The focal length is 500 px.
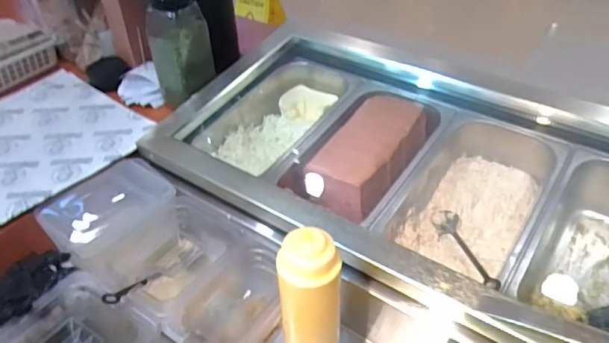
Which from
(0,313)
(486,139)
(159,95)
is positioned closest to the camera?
(0,313)

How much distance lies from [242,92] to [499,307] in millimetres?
584

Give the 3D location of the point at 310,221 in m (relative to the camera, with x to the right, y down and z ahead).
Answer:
(0.008, 0.062, 0.621)

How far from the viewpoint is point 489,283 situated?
584 mm

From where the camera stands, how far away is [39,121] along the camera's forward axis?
33.91 inches

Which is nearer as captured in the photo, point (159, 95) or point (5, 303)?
point (5, 303)

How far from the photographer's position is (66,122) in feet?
2.84

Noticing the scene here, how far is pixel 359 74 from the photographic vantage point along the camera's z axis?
905 mm

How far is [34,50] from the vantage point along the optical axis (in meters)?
1.00

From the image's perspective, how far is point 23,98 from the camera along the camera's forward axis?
0.93 m

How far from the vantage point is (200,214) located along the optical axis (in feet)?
2.44

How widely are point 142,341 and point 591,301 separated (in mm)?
561

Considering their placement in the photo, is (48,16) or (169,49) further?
(48,16)

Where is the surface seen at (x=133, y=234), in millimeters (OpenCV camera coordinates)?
(-234, 87, 692)

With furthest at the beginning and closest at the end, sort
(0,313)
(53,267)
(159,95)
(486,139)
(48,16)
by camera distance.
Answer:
(48,16), (159,95), (486,139), (53,267), (0,313)

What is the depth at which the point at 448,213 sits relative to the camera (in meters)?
0.76

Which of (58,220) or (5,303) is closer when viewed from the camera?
(5,303)

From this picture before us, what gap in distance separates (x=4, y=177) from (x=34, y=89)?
26.4cm

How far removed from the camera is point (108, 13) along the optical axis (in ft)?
3.05

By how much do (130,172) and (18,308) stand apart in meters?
0.25

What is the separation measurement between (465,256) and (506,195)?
14.9cm

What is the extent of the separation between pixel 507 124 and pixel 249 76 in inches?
17.78

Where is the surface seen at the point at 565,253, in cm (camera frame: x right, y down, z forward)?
(36.9, 11.7, 71.4)
